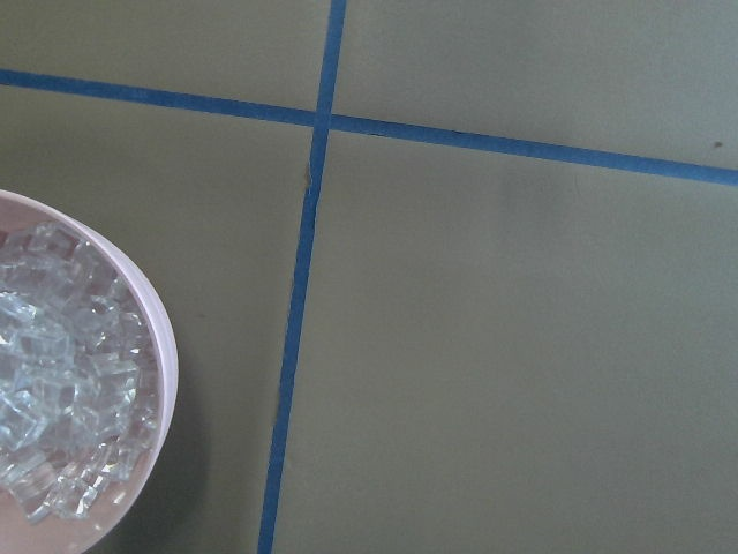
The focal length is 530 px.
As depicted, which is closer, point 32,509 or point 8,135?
point 32,509

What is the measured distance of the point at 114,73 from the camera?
350 mm

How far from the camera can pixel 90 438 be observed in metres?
0.310

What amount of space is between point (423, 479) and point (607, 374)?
14.3 cm

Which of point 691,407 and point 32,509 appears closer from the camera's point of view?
point 32,509

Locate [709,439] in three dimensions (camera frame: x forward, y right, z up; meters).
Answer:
(0.362, 0.231, -0.112)

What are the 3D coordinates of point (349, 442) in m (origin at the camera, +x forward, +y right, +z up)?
(0.362, -0.014, -0.114)

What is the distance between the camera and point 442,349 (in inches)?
14.14

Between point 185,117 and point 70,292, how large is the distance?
133 mm

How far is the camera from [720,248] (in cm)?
35.6

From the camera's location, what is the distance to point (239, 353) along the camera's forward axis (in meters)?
0.359

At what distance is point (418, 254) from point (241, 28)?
0.616 ft

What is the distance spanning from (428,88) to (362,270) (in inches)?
5.02

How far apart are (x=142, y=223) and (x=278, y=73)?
5.27 inches

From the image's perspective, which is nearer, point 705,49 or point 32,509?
point 32,509

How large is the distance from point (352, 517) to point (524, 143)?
27.7cm

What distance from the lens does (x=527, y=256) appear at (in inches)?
14.02

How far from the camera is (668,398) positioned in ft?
1.184

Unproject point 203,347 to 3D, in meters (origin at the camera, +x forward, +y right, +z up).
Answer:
(0.359, -0.113, -0.049)

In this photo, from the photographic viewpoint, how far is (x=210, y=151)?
352 millimetres

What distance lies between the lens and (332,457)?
36.3 centimetres
